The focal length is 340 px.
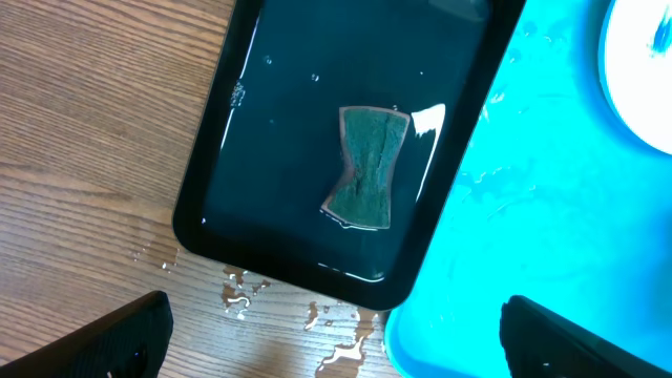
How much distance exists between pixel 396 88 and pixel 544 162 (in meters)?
0.141

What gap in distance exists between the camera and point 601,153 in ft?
0.939

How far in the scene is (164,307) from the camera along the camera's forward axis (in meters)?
0.093

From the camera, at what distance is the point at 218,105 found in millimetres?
257

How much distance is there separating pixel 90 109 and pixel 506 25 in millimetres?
330

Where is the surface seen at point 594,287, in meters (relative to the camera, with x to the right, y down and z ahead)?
(0.230, 0.087, 0.302)

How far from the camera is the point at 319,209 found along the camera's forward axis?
286mm

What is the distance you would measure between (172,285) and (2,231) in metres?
0.147

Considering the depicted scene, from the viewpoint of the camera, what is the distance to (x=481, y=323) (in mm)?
306

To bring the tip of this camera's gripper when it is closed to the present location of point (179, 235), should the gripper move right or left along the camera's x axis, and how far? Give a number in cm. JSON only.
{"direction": "left", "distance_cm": 11.7}

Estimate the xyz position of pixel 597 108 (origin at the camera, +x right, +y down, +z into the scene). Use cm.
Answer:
(21.6, -6.8, 28.1)

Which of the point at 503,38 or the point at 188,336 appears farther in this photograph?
the point at 188,336

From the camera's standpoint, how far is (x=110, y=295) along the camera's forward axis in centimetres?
29.7

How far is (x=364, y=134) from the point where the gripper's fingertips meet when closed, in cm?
17.6

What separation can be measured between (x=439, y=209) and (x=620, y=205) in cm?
16.9

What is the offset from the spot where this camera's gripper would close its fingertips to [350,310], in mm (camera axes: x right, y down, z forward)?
(12, 74, 210)

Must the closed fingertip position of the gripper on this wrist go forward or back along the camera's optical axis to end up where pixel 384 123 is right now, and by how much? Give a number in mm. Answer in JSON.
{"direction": "forward", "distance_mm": 156}

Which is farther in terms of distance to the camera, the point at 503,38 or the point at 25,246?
the point at 25,246

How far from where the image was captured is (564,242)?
29.6 cm

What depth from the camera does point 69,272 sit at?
0.958 ft

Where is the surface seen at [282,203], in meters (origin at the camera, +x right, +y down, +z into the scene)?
(-0.046, 0.011, 0.284)

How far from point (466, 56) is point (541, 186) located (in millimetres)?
127

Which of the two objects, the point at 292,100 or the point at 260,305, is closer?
the point at 292,100

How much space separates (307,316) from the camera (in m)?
0.305

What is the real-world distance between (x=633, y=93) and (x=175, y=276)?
0.409 m
